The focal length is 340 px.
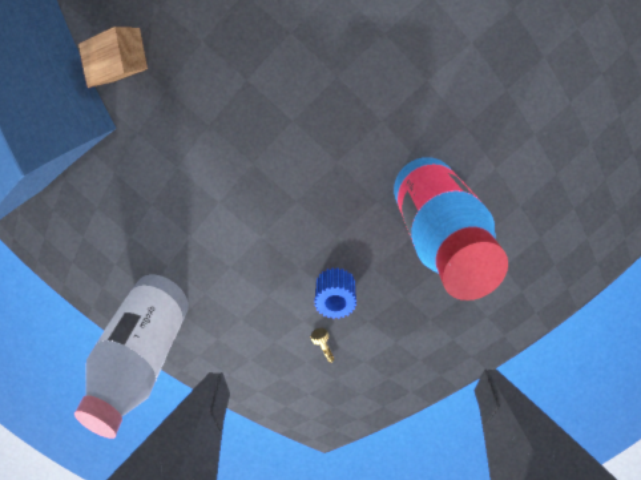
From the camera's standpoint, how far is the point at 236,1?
161 mm

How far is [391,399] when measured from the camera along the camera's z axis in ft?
1.096

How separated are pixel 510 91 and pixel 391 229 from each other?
12.3 cm

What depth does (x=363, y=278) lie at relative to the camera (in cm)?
25.4

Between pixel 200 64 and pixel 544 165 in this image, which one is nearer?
pixel 200 64

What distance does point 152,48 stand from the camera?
17.4 cm

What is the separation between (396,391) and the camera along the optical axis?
0.326 m

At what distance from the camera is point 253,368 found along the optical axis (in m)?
0.313

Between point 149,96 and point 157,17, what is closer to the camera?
point 157,17

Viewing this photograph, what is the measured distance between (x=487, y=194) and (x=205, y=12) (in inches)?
8.48

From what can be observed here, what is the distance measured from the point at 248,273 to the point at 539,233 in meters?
0.227

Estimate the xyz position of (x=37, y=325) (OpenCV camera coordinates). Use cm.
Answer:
(-135.5, 40.3, 122.5)

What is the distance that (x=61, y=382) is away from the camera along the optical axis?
4.807 feet

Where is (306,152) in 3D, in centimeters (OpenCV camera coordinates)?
(-0.9, -5.4, 20.8)

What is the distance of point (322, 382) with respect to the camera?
32.0cm

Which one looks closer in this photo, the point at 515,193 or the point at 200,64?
the point at 200,64

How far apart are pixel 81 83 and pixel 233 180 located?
12.7cm
